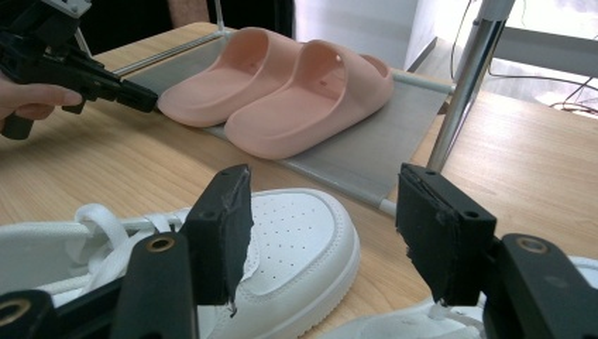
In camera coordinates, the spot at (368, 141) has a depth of 34.7 cm.
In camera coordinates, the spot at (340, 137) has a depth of 35.3 cm.
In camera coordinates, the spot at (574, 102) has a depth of 164.5 cm.
